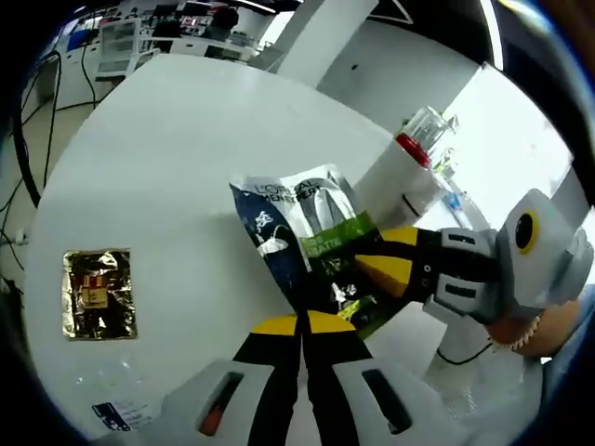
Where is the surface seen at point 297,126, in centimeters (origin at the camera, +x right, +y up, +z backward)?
(-0.6, 20.6, -38.7)

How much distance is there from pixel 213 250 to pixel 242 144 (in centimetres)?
16.4

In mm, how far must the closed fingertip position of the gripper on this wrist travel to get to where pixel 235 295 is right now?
43

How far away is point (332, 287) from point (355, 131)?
0.684m

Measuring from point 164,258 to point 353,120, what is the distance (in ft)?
3.201

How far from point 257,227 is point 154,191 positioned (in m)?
0.101

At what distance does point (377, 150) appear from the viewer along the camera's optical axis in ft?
2.144

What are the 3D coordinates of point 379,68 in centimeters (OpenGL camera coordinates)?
(122.2, 239.8, -216.4)

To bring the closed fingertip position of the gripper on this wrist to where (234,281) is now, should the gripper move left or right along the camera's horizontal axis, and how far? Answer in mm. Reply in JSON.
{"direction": "left", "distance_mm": 45}

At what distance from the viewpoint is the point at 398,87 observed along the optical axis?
208.0 centimetres

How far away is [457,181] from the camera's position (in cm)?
178.7

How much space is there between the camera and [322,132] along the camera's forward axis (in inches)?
17.39

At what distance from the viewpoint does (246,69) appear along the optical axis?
25.53 inches

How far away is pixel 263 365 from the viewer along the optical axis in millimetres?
55

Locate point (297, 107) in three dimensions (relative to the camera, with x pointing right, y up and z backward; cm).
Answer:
(-1.1, 33.5, -50.1)

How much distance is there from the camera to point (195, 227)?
14.0 centimetres

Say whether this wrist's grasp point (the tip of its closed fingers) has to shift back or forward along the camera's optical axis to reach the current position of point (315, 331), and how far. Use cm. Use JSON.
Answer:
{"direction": "back", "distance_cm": 4.6}

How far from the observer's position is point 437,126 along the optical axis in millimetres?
128

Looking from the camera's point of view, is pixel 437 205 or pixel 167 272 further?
pixel 437 205

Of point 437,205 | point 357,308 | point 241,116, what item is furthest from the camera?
point 437,205

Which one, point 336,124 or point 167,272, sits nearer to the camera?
point 167,272

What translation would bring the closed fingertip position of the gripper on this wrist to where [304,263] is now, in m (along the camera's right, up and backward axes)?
(0.005, 0.022, -0.015)

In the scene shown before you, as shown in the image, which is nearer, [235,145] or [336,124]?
[235,145]

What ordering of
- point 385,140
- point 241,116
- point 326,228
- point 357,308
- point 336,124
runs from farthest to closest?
point 385,140 > point 336,124 > point 241,116 > point 326,228 > point 357,308

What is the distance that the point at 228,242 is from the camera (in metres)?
0.147

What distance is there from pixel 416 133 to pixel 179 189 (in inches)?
8.58
